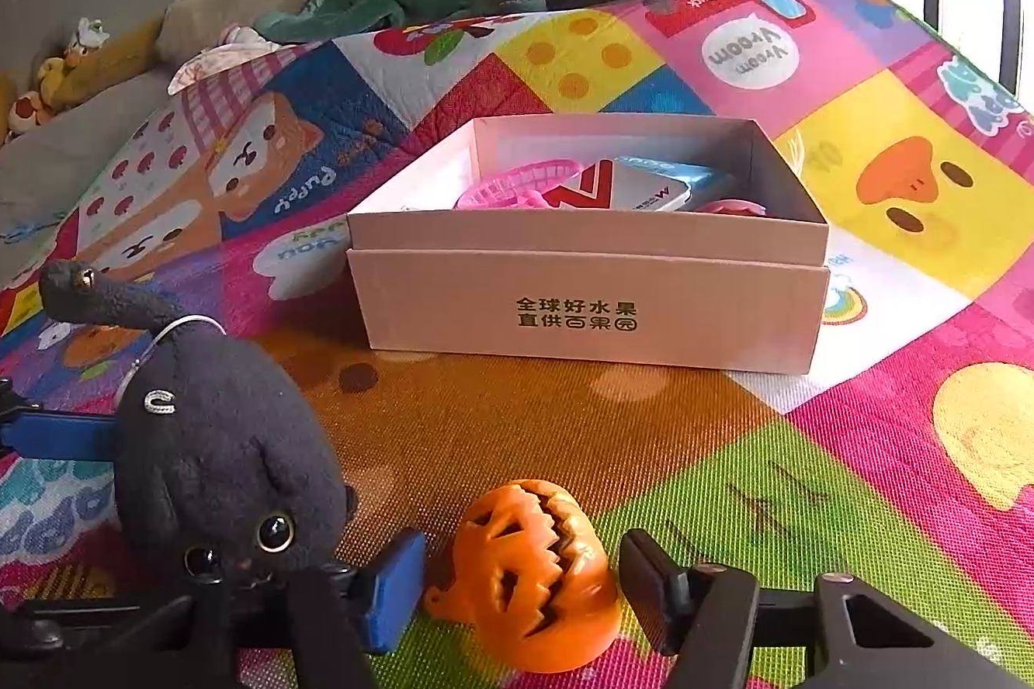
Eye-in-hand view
Input: In a depth visualization where nearer surfaces are drawn brighter, which would appear brighter, the orange toy pumpkin or the red-and-white packet seen at (x=621, y=187)?
Output: The orange toy pumpkin.
Input: Compared with the orange toy pumpkin, does the red-and-white packet seen at (x=621, y=187) need the focus ring turned more toward infinity?
Output: Yes.
